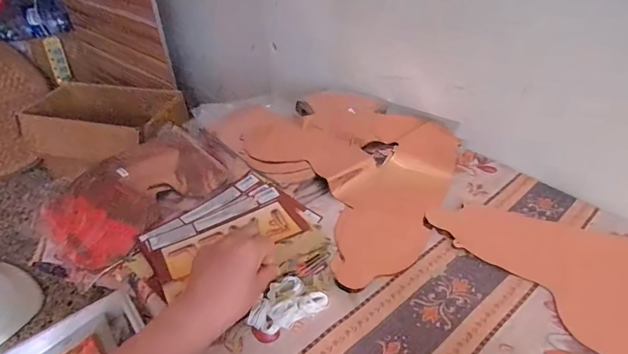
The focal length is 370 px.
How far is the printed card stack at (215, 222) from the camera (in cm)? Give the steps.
Edges: (142, 252), (318, 213)
Physical size ≈ 24.7 cm
Apparent size = √((318 − 142)² + (252 − 213)²) = 180 px
Distance from the camera = focal length × physical size / apparent size = 370 × 24.7 / 180 = 50.8 cm
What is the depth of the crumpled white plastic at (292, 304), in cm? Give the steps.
Edges: (246, 324), (316, 287)
Physical size ≈ 9.8 cm
Apparent size = √((316 − 246)² + (324 − 287)²) = 79 px
Distance from the camera = focal length × physical size / apparent size = 370 × 9.8 / 79 = 45.9 cm
